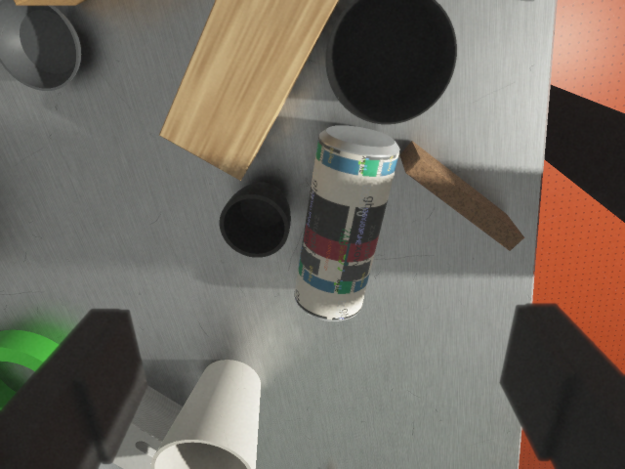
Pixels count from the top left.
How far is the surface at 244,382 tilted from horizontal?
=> 83 degrees
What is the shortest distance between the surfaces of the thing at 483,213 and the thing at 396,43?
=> 27 mm
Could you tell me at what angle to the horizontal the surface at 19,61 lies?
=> 61 degrees
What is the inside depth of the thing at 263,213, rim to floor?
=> 34 mm
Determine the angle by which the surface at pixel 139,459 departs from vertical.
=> 90 degrees
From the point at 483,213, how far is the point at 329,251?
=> 104 mm
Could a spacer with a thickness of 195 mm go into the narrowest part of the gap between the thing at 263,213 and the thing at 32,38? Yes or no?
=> no
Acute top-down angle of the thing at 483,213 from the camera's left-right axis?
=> 36 degrees
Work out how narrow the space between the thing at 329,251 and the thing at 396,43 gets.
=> 14 mm
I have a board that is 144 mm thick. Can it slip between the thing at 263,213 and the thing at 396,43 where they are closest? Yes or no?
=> no
